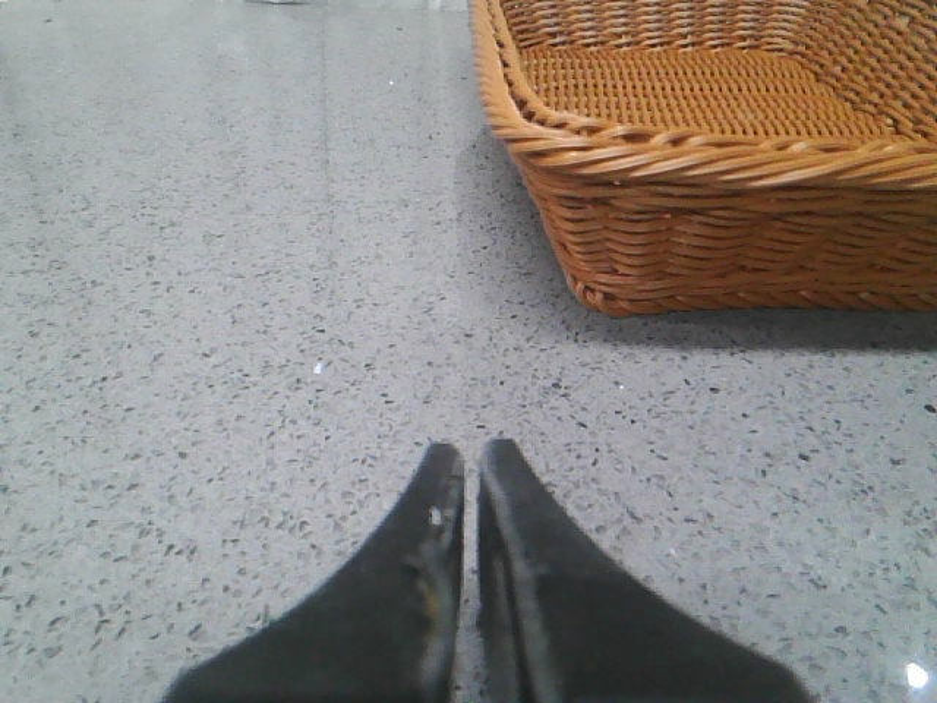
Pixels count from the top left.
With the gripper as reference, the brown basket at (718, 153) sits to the right.
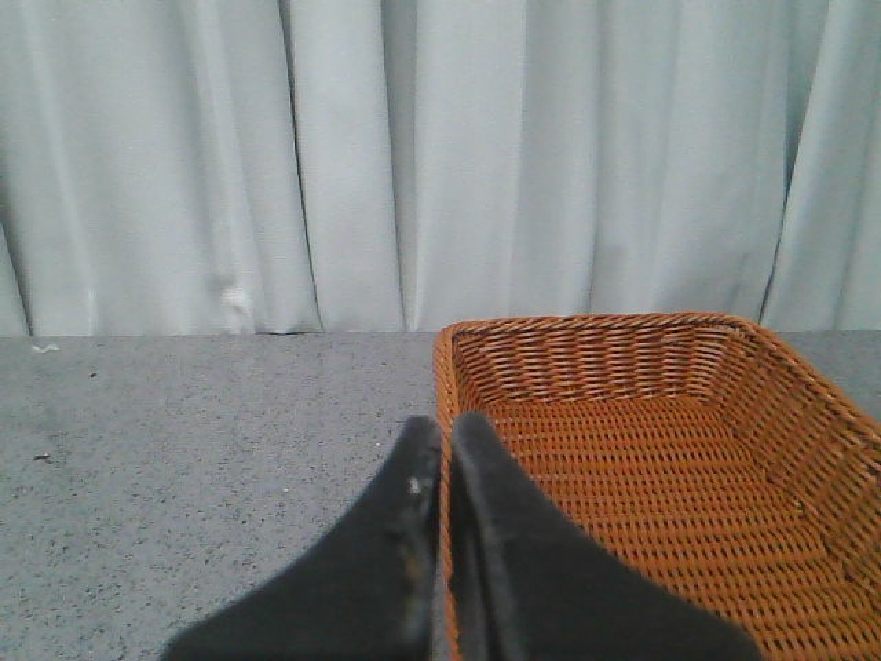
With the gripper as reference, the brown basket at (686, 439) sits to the right.
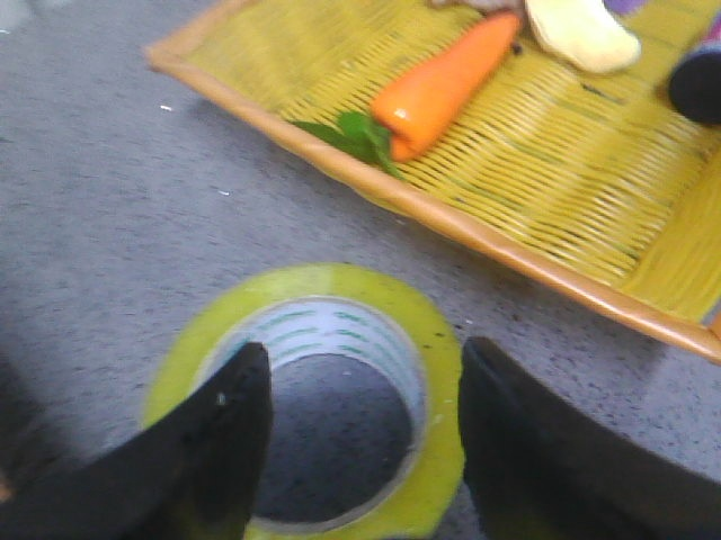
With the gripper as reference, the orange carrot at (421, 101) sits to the right.
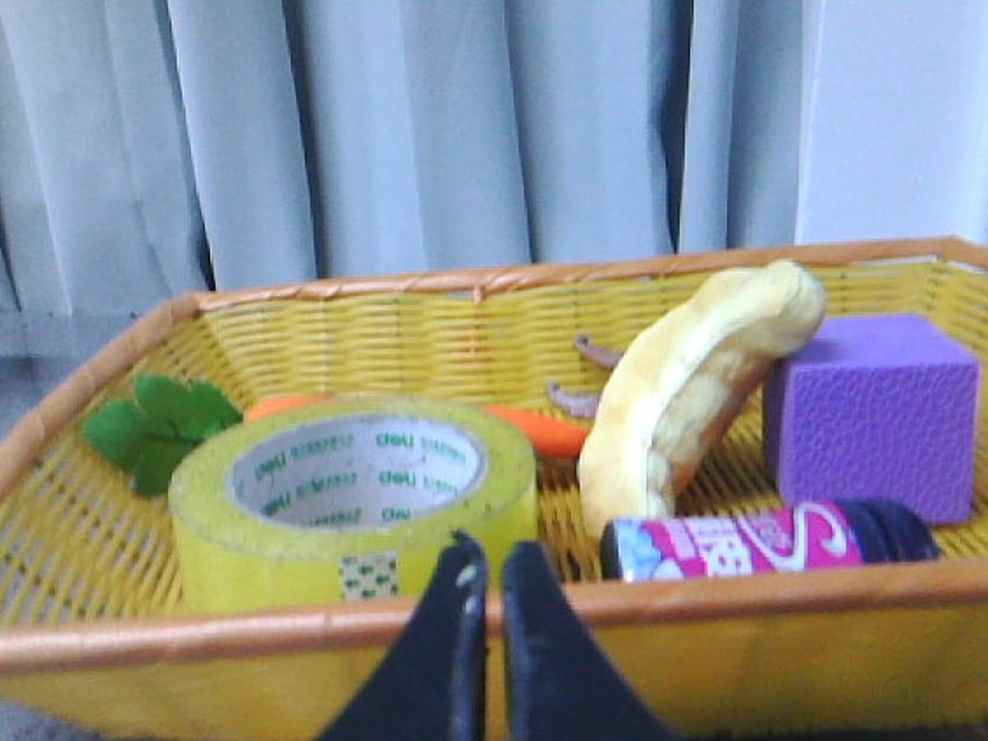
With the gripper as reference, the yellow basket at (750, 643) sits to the right.
